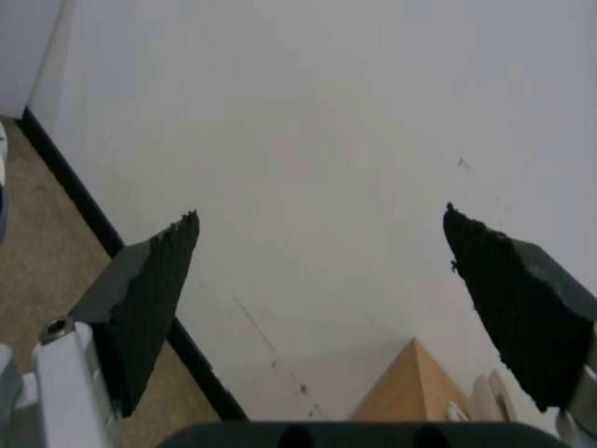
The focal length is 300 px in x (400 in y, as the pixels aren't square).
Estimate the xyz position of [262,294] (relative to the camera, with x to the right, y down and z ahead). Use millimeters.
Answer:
(-84, 124, 708)

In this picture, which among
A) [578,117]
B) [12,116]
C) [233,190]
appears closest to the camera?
[578,117]

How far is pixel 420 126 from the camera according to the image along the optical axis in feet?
1.950

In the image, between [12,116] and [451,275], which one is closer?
[451,275]

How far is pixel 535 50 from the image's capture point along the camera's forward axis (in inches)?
20.97

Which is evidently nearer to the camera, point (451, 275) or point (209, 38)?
point (451, 275)

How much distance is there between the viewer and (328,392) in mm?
675

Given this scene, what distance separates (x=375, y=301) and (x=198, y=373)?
468 mm

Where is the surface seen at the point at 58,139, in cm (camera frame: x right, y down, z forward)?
(-69.9, -18.4, 87.1)

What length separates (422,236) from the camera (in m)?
0.602

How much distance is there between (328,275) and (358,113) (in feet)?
0.870

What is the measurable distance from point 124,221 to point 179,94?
0.302 meters

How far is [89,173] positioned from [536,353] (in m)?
1.013

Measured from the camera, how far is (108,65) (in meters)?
0.807

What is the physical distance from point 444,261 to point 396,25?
0.364 meters

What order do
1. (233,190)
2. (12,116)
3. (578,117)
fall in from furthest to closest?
(12,116)
(233,190)
(578,117)

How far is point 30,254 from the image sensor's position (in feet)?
2.183

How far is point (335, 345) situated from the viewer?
664mm

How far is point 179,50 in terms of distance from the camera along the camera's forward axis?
2.443 feet

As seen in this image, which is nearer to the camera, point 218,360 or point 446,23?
point 446,23

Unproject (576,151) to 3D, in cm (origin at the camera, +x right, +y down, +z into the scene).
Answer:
(48.4, -9.4, 52.2)

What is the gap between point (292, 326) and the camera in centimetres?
69.1

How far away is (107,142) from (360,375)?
794 millimetres
